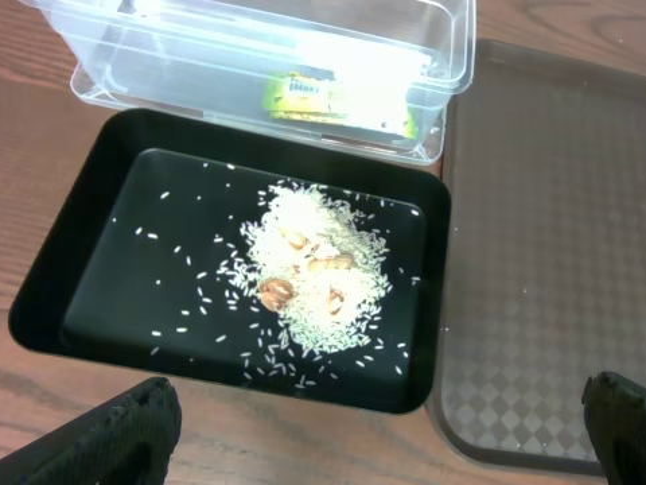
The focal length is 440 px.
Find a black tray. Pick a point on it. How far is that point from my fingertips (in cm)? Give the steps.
Where the fingertips would meet: at (374, 398), depth ≈ 9.5 cm
Black tray: at (93, 305), depth ≈ 31.3 cm
Forward = object depth - fingertip depth = 31.3 - 9.5 = 21.8 cm
Right of the fingertips ≈ -20.5 cm
Down from the fingertips ≈ 1.1 cm
Distance = √(forward² + right² + down²) = √(21.8² + (-20.5)² + 1.1²) = 29.9 cm
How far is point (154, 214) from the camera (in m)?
0.346
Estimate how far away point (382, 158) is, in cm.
39.9
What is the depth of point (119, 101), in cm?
37.8
